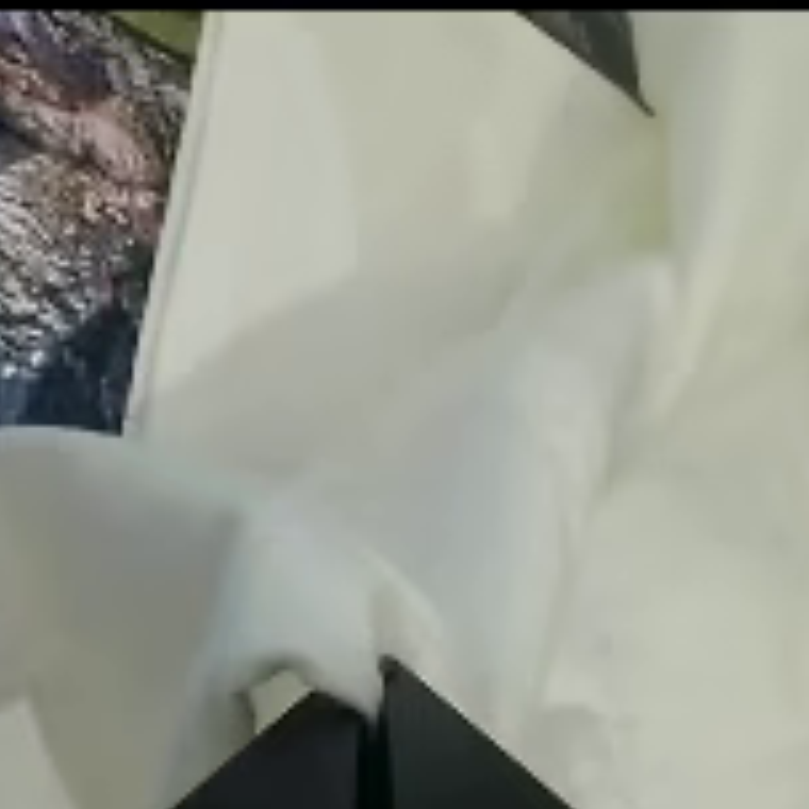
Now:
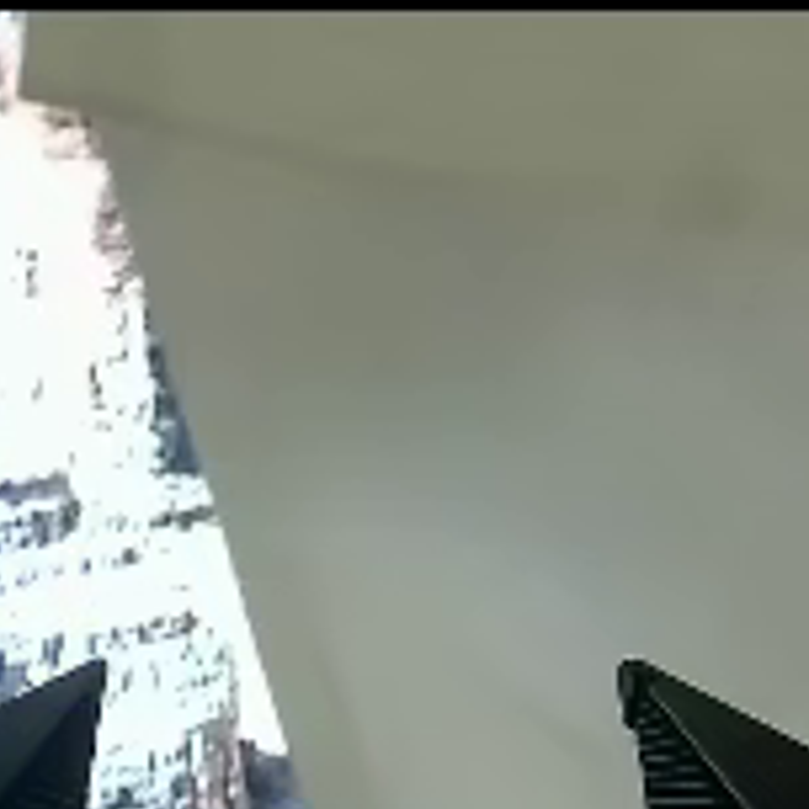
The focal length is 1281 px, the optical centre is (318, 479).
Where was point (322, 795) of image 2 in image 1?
out of view
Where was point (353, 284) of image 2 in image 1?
out of view
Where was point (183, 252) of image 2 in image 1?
out of view
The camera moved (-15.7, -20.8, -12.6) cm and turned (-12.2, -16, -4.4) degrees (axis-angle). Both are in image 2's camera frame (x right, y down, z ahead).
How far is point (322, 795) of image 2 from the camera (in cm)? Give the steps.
In image 1: out of view, so can't triangulate
Estimated depth ≈ 33.6 cm
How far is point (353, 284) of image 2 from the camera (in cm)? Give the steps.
In image 1: out of view, so can't triangulate
Estimated depth ≈ 34.6 cm
